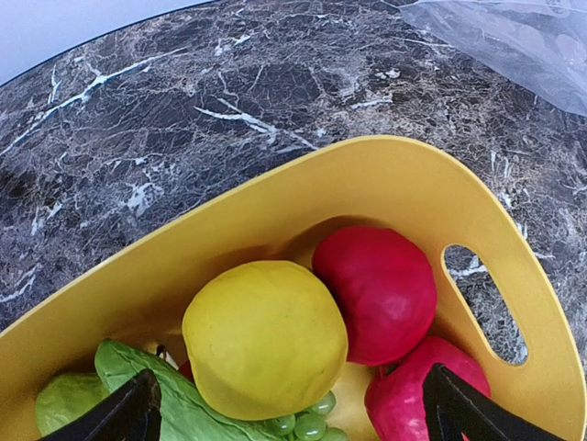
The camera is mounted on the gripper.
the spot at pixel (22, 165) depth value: 0.247 m
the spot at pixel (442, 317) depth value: 0.172 m
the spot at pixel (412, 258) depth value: 0.153 m
